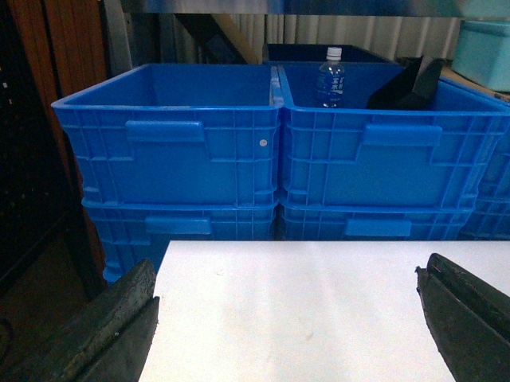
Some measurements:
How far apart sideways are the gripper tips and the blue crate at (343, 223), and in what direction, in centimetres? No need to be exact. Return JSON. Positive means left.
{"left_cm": -12}
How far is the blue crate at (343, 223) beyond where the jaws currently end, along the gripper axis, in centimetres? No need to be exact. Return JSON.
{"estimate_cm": 35}
